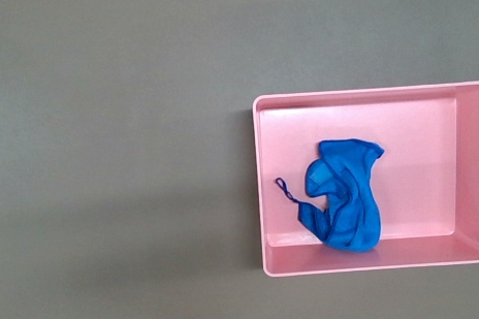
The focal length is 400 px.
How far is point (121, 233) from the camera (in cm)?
64.3
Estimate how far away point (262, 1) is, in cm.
58.1
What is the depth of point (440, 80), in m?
0.595
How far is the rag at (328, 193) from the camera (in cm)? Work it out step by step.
Actual size ≈ 15.8 cm
Opposite edges: (327, 245), (330, 141)
Apparent size = √((330 − 327)² + (245 − 141)²) = 104 px
Distance = focal length × actual size ÷ apparent size = 400 × 15.8 ÷ 104 = 60.8 cm
